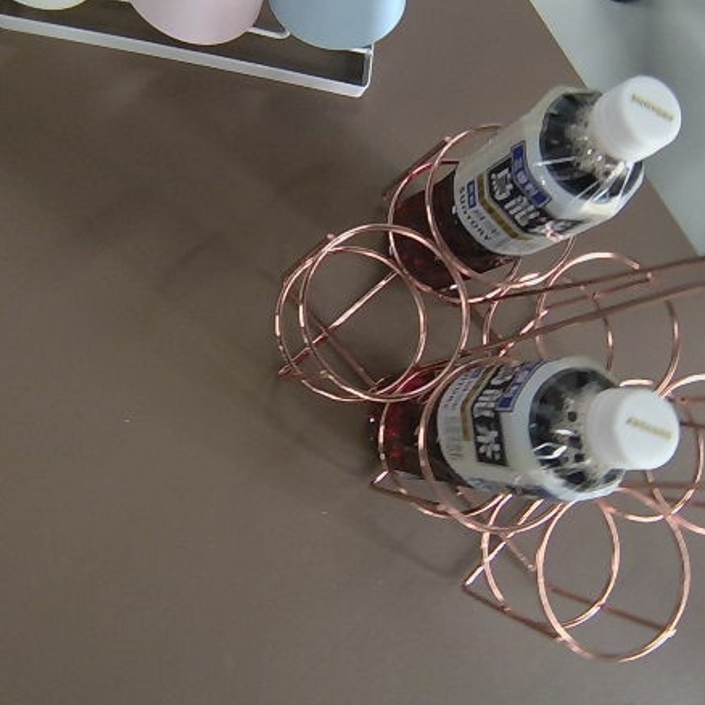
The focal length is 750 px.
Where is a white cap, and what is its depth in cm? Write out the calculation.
Pixel: (636, 118)
Edges: (616, 88), (652, 154)
Size in pixels = sqrt((652 - 616)^2 + (154 - 88)^2) = 75 px
Real size ≈ 3.2 cm
Distance from the camera = focal length * real size / size in pixels = 750 * 3.2 / 75 = 32.0 cm
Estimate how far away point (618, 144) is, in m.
0.315
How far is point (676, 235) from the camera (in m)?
0.552
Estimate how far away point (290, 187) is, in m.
0.476
